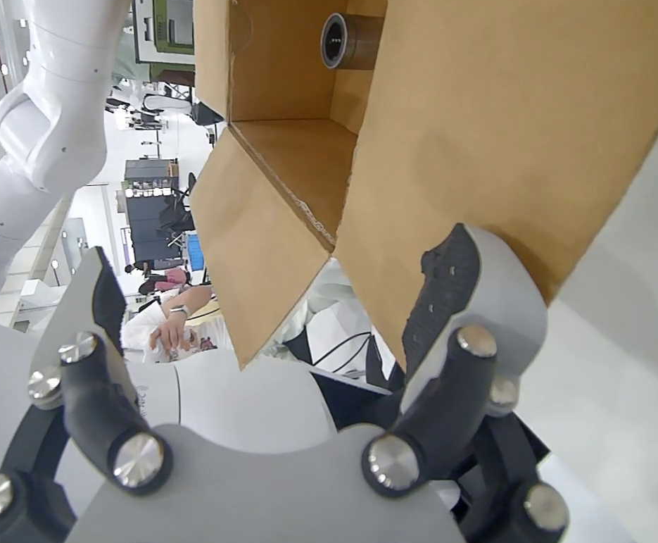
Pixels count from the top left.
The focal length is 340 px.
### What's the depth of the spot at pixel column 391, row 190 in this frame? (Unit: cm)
roughly 16.7 centimetres

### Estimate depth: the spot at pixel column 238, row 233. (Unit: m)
roughly 0.322 metres

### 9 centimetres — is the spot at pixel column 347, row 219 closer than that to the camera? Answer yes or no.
no

